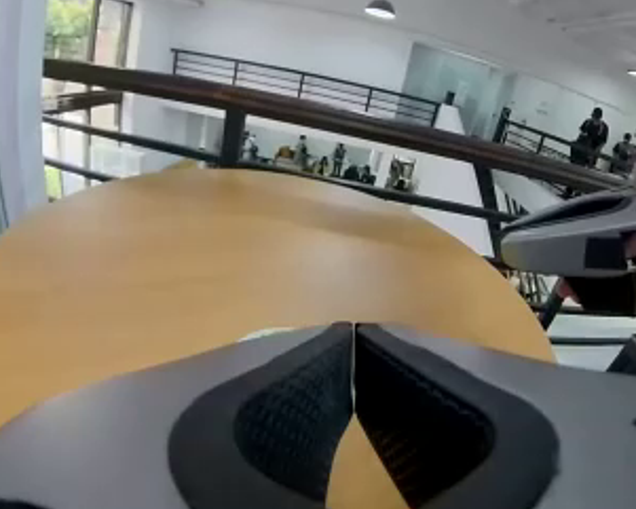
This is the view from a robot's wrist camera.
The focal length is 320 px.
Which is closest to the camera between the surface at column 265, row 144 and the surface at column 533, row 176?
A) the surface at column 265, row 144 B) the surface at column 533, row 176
B) the surface at column 533, row 176
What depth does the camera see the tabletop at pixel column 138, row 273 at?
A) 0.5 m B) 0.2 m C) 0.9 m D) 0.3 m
A) 0.5 m
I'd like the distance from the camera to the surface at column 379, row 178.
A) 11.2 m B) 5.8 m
B) 5.8 m
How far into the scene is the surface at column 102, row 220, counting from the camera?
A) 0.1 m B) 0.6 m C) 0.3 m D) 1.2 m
B) 0.6 m
